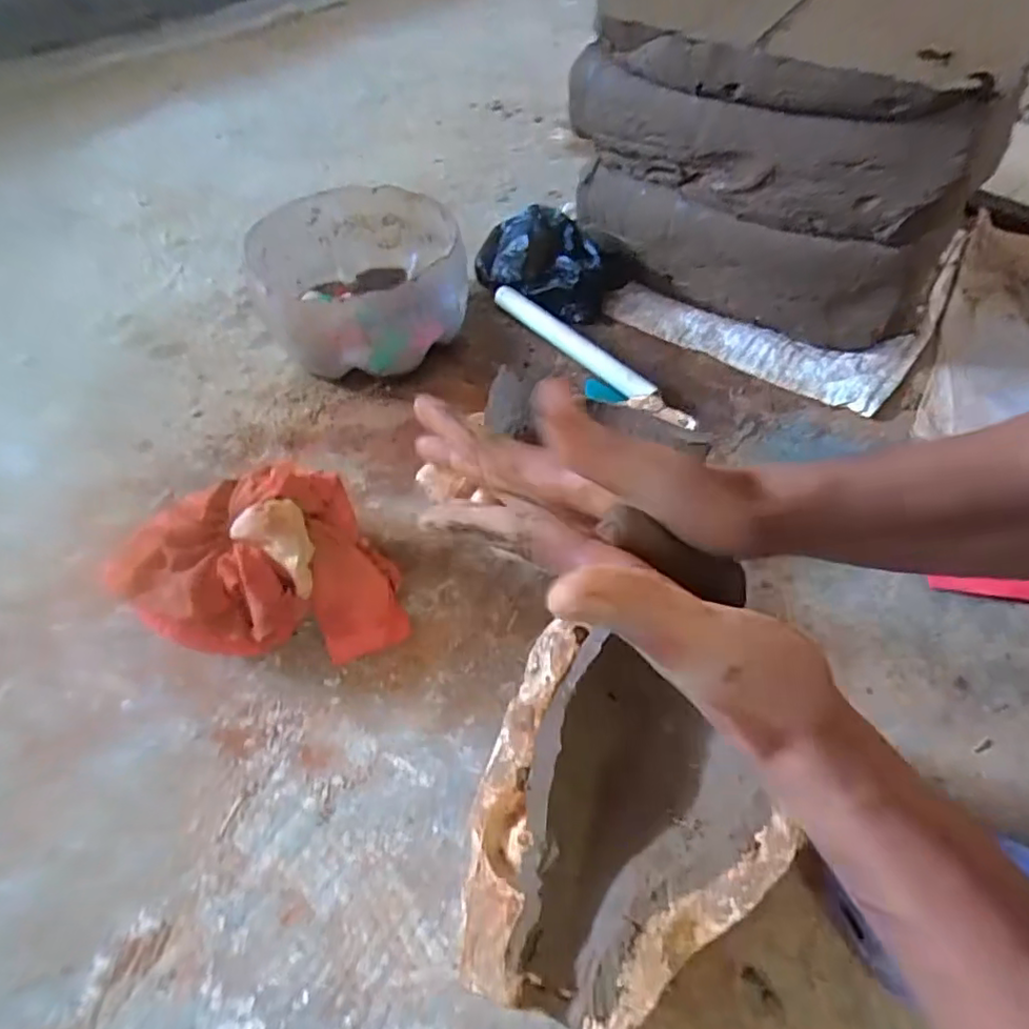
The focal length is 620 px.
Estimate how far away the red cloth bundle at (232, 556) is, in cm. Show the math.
Opposite edges: (104, 574), (399, 576)
Physical size: about 24.0 cm
Size in pixels = sqrt((399 - 104)^2 + (576 - 574)^2) = 295 px
Distance = focal length * physical size / size in pixels = 620 * 24.0 / 295 = 50.4 cm
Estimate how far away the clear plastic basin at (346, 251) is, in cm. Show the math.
Opposite edges: (247, 279), (469, 279)
Physical size: about 26.4 cm
Size in pixels = 469 - 247 = 222 px
Distance = focal length * physical size / size in pixels = 620 * 26.4 / 222 = 73.7 cm
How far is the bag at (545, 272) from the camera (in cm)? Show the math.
Opposite edges: (492, 229), (613, 291)
Physical size: about 17.3 cm
Size in pixels = sqrt((613 - 492)^2 + (291 - 229)^2) = 136 px
Distance = focal length * physical size / size in pixels = 620 * 17.3 / 136 = 78.9 cm
